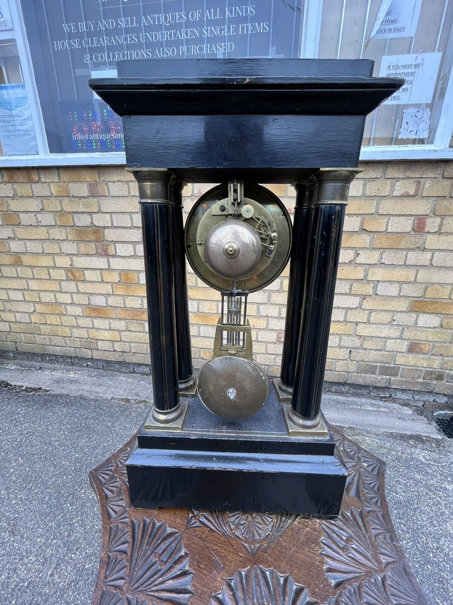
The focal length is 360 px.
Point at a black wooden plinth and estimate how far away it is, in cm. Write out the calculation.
Location: (237, 466)
Endpoints: (128, 461), (345, 472)
Size in pixels = sqrt((345 - 128)**2 + (472 - 461)**2) = 217 px
Actual size ~ 24.4 cm
Distance = focal length * actual size / size in pixels = 360 * 24.4 / 217 = 40.5 cm
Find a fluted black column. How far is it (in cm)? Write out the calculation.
Location: (319, 295)
Endpoints: (302, 428), (335, 170)
Size in pixels = sqrt((335 - 302)**2 + (428 - 170)**2) = 260 px
Actual size ~ 26.6 cm
Distance = focal length * actual size / size in pixels = 360 * 26.6 / 260 = 36.8 cm
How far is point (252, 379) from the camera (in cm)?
38.7
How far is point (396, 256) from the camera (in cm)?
59.1
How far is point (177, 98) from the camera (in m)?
0.320
